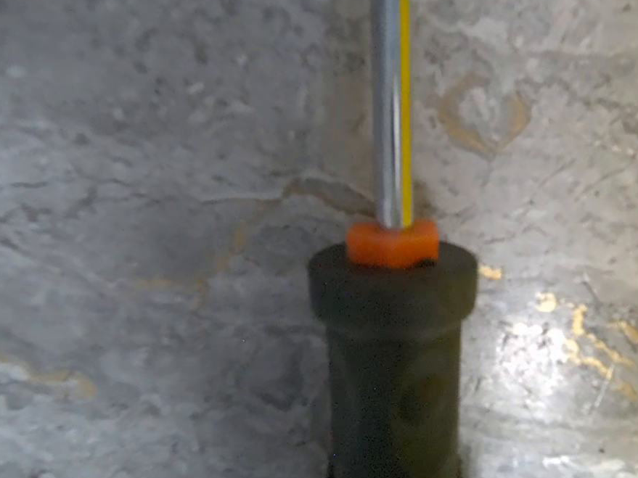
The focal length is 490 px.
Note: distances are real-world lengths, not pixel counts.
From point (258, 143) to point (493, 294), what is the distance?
4.5cm

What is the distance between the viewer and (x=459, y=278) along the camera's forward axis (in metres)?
0.067

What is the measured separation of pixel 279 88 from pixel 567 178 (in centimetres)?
4.8

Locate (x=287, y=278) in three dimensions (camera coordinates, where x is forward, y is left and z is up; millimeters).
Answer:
(86, 5, -7)

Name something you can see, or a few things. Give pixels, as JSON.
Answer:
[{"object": "screwdriver", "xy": [391, 357]}]

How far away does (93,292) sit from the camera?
0.090m

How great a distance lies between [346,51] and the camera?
3.00 inches

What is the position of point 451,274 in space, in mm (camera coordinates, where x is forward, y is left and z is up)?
(67, -19, -5)

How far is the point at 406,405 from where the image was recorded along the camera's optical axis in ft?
0.220

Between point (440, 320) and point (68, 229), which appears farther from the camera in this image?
point (68, 229)

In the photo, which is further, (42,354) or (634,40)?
(42,354)

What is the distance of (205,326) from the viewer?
0.090 m

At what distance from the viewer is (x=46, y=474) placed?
10.0cm

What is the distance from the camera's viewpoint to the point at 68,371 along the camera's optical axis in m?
0.094

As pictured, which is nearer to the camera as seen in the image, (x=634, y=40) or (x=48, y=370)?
(x=634, y=40)

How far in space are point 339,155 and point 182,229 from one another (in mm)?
28

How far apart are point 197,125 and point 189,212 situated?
0.042ft

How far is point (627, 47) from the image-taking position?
70 mm
